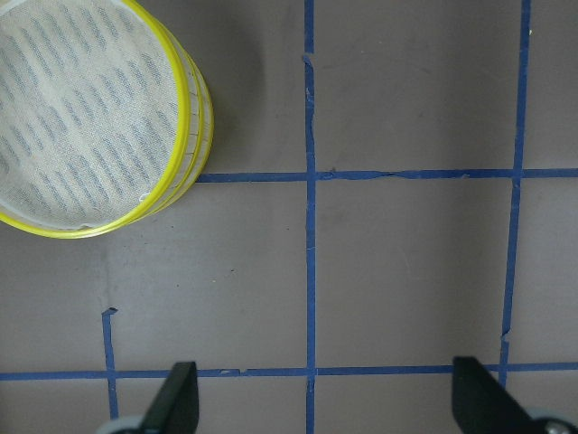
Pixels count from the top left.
How far does pixel <180, 173> sit from pixel <14, 147> in cm? Tell me briefly.
approx 15.7 cm

I want to know how far pixel <532, 259> is from the camera. Give it in cm. Tell me briefly.
Maybe 49.4 cm.

Guess how far pixel <180, 173> is from the lens. Give it in cm. Tell me briefly.
Roughly 37.0 cm from the viewpoint.

Estimate the camera's range to pixel <14, 147>. Give it in cm. Tell me briefly.
The depth is 38.2 cm.

Find out if pixel <371, 321> is farther than 31 cm from the camera
(yes/no)
Yes

Depth of pixel <47, 388> from the viewer in cm? Tell me briefly.
Its depth is about 51.6 cm.

Depth to pixel <411, 14>, please. Give it in cm. Tell me briefly.
It's 45.1 cm away.

What is the depth value of pixel <545, 387> in cm? Tell me briefly.
51.9 cm.

